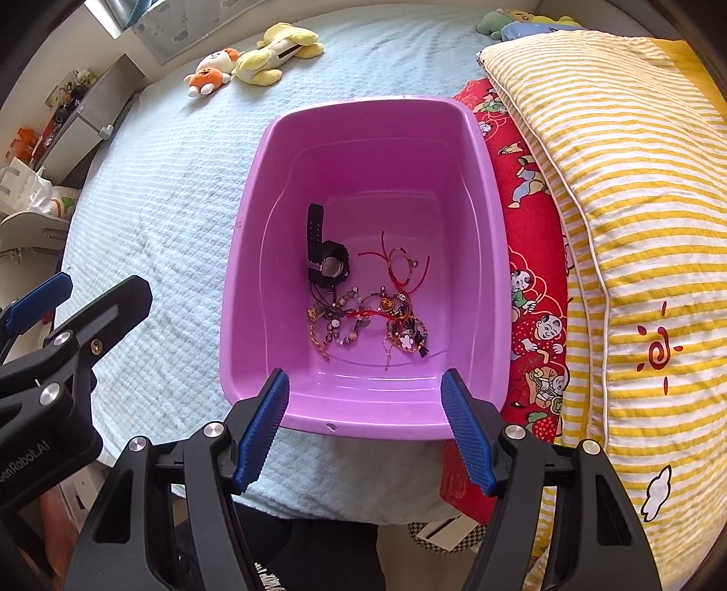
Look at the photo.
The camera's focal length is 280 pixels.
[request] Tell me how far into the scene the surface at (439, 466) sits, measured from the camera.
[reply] 36.2 centimetres.
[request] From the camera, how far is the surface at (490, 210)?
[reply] Somewhere near 22.2 centimetres.
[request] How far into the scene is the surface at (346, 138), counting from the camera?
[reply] Somewhere near 32.4 centimetres.
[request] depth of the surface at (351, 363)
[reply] Depth: 40.6 centimetres.
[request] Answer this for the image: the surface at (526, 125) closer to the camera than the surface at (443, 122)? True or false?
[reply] true
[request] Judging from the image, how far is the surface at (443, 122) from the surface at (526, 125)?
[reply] About 11.1 centimetres apart.
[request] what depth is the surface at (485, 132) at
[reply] Depth: 25.7 centimetres.
